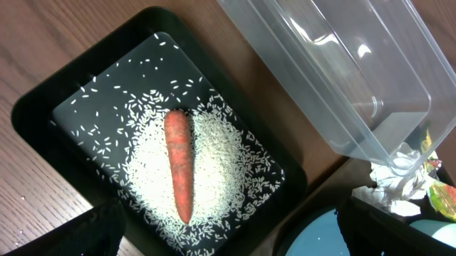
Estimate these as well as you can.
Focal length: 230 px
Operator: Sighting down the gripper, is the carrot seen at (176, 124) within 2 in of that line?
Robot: Nope
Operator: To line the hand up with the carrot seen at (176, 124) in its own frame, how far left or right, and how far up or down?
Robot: The sideways and vertical offset from the gripper's axis to the carrot seen at (176, 124) is 5.8 cm left and 3.5 cm down.
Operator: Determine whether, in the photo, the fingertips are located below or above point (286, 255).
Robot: The fingertips appear above point (286, 255) in the photo.
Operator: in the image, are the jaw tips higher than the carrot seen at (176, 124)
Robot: Nope.
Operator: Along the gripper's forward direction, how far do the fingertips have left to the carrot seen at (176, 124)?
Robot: Along where the gripper points, the separation between its tips and the carrot seen at (176, 124) is 15.8 cm.
